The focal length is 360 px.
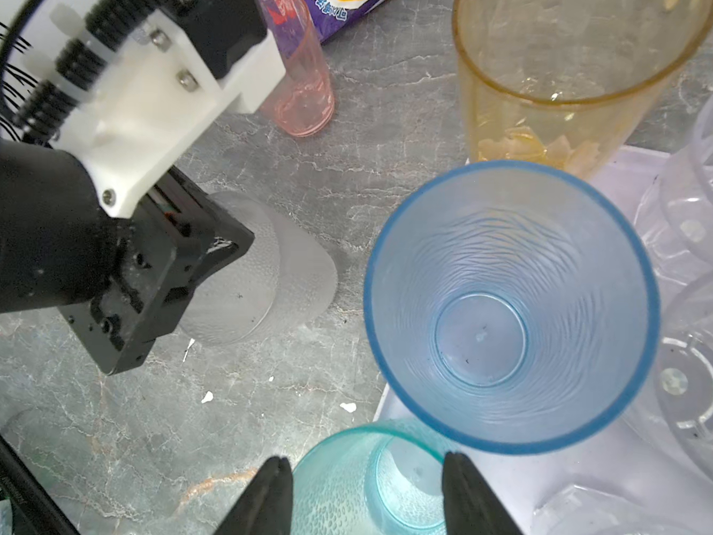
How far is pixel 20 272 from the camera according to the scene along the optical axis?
4.51 inches

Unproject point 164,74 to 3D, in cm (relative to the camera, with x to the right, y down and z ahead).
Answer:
(-6.5, -6.2, 12.4)

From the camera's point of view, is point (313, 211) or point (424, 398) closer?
point (424, 398)

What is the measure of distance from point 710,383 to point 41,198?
1.035 feet

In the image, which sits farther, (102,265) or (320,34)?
(320,34)

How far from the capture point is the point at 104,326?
147 mm

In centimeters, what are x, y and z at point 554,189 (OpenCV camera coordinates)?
(6.2, -2.3, 11.1)

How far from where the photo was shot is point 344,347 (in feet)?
0.87

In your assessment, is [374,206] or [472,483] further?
[374,206]

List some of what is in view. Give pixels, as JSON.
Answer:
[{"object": "teal glass", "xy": [351, 515]}, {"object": "frosted glass", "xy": [263, 281]}]

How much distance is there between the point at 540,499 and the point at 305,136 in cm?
30.2

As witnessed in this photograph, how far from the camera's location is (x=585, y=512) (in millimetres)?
197

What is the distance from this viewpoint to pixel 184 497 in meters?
0.27

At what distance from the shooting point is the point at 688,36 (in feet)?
0.36

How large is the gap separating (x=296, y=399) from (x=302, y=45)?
0.763ft

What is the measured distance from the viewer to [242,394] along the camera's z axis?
0.913ft

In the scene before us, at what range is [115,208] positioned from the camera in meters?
0.13

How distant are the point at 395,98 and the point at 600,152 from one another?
0.20 meters
